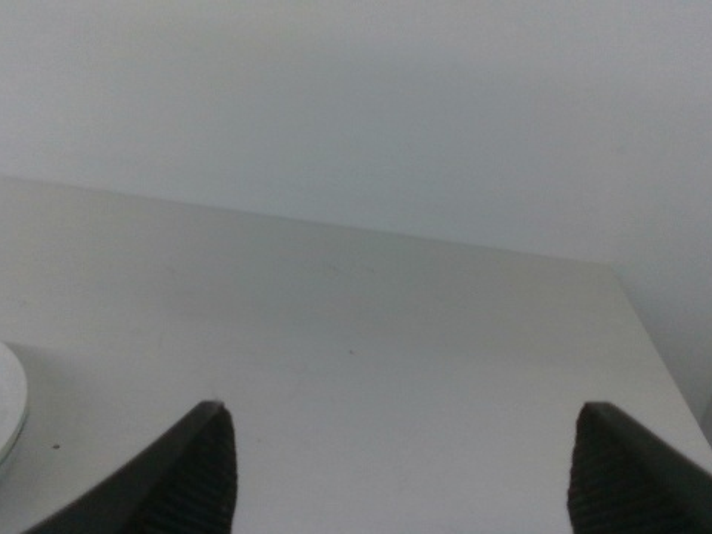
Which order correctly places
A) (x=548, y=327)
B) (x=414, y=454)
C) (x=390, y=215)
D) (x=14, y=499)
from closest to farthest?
(x=14, y=499), (x=414, y=454), (x=548, y=327), (x=390, y=215)

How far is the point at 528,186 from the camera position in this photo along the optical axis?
629mm

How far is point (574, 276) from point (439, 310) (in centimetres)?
15.7

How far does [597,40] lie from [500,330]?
0.892 ft

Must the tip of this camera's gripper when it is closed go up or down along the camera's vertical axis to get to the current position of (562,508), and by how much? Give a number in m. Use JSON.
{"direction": "down", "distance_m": 0.095}

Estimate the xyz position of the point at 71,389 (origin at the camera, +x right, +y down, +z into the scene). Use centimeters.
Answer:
(-16.2, 7.0, 38.9)

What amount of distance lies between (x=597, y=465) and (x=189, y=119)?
0.598 meters

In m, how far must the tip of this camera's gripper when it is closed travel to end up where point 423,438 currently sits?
0.276

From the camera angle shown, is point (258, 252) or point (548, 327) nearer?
point (548, 327)

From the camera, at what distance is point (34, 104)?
652 mm

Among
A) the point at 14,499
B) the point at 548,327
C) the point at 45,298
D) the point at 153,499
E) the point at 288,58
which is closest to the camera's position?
the point at 153,499

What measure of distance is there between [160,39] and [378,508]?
0.470 m

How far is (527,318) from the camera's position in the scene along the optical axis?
519 mm

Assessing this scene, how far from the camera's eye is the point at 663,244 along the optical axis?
2.092 feet

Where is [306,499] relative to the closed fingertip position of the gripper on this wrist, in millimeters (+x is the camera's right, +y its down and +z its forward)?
(-35, 84, 218)

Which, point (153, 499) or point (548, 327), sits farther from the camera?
point (548, 327)

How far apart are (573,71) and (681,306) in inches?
10.22

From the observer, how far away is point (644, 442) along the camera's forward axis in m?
0.098

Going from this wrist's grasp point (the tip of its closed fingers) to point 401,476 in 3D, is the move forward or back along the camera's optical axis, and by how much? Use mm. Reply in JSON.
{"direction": "forward", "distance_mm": 239}

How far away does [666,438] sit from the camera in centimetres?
41.0

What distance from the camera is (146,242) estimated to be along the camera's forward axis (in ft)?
1.812

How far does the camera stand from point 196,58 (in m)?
0.620

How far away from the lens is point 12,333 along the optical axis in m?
0.427

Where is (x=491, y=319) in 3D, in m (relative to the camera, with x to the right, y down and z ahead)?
(0.104, 0.040, 0.510)

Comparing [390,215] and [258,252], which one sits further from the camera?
[390,215]

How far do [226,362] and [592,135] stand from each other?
39.1cm

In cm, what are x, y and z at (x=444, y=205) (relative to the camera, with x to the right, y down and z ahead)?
(8.5, -5.9, 64.5)
